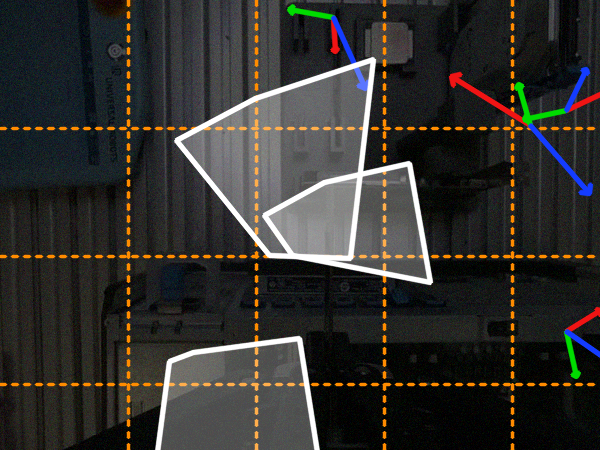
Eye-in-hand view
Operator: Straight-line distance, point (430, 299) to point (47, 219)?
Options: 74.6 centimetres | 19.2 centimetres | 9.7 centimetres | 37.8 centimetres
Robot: 37.8 centimetres
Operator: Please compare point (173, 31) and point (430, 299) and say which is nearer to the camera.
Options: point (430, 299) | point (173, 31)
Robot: point (430, 299)
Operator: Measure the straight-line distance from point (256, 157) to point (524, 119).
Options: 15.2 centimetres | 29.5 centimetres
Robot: 29.5 centimetres
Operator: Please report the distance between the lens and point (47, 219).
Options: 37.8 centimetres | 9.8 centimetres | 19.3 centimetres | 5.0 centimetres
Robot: 37.8 centimetres
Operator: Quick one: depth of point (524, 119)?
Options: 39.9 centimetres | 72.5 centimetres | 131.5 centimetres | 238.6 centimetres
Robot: 39.9 centimetres
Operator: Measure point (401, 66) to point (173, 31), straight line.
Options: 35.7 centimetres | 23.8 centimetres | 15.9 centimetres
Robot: 23.8 centimetres
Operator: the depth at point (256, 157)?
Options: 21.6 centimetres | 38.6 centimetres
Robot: 38.6 centimetres
